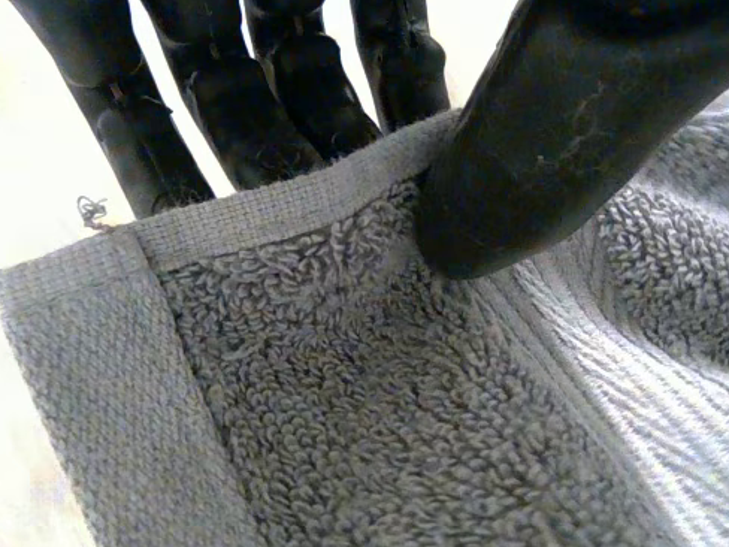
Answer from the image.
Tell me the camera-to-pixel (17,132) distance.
Looks like 46.3 cm.
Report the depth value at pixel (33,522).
It's about 41.4 cm away.
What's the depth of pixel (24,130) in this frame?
Maybe 46.5 cm.
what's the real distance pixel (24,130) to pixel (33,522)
The distance is about 29.7 cm.
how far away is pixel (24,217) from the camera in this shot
45.2 cm.
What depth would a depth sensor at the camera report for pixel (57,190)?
Looks like 46.2 cm.
